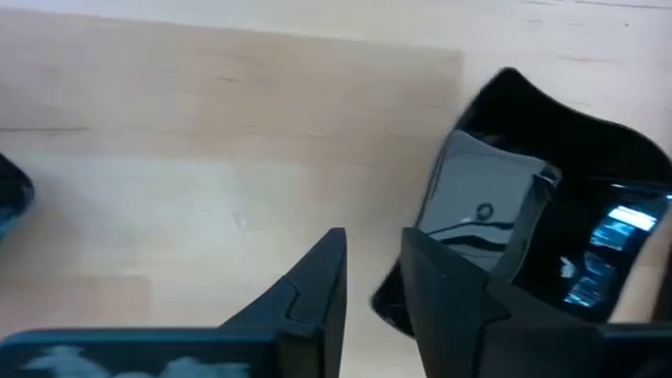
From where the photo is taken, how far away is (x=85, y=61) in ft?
0.405

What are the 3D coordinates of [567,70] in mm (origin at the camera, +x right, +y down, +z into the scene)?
(90, -46, 146)

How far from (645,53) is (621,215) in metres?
0.067

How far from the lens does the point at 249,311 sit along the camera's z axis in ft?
0.208

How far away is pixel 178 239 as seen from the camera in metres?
0.143

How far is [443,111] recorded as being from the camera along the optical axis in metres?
0.144

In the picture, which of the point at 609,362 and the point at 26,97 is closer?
the point at 609,362

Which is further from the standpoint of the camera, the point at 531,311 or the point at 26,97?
the point at 26,97

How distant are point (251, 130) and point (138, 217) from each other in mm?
51

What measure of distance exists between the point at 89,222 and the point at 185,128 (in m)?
0.048

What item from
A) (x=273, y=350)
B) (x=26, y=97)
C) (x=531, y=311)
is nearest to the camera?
(x=273, y=350)

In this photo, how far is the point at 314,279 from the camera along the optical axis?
74mm

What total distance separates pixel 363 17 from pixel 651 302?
191 mm

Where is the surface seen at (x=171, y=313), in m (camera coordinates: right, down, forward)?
(-0.063, 0.048, 0.150)

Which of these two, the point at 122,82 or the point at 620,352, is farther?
the point at 122,82

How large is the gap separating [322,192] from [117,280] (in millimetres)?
82

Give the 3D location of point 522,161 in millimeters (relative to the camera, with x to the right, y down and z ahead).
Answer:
(70, -10, 142)

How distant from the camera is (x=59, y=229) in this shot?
5.37 inches

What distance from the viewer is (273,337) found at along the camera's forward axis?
0.035 metres

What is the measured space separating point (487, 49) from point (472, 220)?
64 mm

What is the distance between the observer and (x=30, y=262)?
0.138 metres

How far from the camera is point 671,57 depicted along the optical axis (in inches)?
5.94

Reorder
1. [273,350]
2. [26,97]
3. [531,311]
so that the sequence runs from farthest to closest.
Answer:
[26,97] → [531,311] → [273,350]
